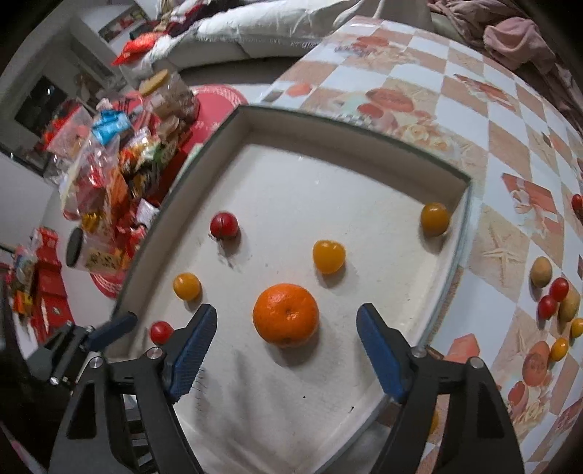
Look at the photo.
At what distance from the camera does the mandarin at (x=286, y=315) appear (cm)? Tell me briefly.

It's 11.6 cm away.

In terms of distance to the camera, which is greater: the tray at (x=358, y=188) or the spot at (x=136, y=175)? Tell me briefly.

The spot at (x=136, y=175) is farther.

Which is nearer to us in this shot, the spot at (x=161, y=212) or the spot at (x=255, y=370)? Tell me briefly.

Should be the spot at (x=255, y=370).

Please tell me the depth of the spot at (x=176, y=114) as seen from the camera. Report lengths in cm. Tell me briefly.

It's 50.1 cm away.

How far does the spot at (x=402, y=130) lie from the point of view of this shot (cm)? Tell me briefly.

16.5 cm or so.

